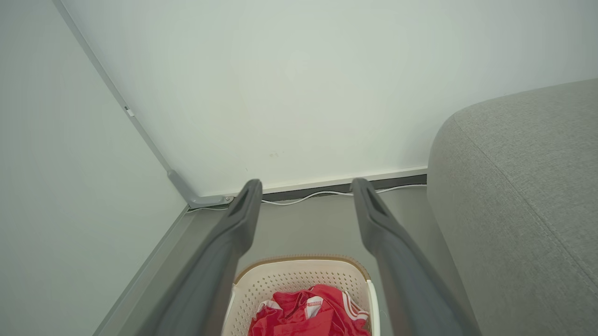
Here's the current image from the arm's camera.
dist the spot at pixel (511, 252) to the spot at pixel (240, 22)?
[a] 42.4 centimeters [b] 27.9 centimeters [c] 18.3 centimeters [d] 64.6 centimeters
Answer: d
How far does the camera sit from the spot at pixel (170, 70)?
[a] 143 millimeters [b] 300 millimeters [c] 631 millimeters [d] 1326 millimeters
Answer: c
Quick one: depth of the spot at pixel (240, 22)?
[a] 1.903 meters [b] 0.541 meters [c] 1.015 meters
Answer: b
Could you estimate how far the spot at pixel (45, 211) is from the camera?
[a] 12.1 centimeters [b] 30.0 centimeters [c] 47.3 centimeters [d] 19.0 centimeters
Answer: c
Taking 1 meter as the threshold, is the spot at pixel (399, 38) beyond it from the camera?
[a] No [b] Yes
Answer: a
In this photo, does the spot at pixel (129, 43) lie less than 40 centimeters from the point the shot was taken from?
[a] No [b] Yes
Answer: a
